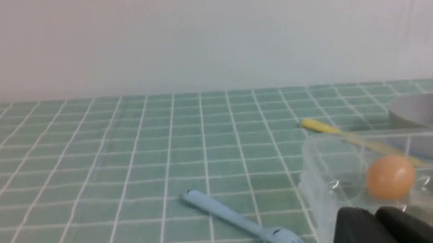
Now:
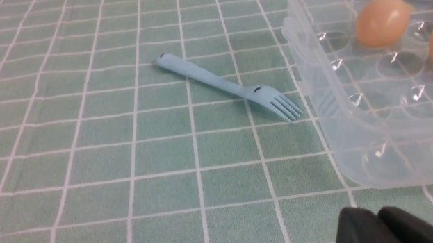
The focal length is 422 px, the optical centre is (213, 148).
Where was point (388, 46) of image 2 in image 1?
[397, 199]
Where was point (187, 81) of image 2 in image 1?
[210, 217]
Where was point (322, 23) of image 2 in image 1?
[335, 173]
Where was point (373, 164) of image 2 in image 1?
out of view
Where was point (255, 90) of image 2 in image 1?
[274, 232]
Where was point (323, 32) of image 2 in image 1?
[336, 180]
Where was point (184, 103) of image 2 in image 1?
[207, 239]
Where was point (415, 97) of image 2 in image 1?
out of view
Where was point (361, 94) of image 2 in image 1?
out of view
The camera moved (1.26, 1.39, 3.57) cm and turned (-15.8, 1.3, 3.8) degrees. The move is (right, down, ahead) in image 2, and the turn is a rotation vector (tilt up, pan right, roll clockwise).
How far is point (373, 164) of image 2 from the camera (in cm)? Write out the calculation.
Match in image 1: out of view, so can't triangulate
Depth ≈ 25.7 cm
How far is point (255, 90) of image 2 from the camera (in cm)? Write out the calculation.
Match in image 1: (274, 232)
Lens distortion: small
Without the rotation = (274, 232) rotated by (15.8, -1.3, -3.8) degrees = (265, 111)
Shift in y = 111 − 90 = 21 px
Pixels from centre = 111 − 148 = -37 px
Depth = (focal length × move down − pixels from centre × move ahead) ÷ shift = (422 × 1.39 − (-37) × 3.57) ÷ 21 = (586.58 − (-132.09)) ÷ 21 = 718.67 ÷ 21 = 34.2 cm
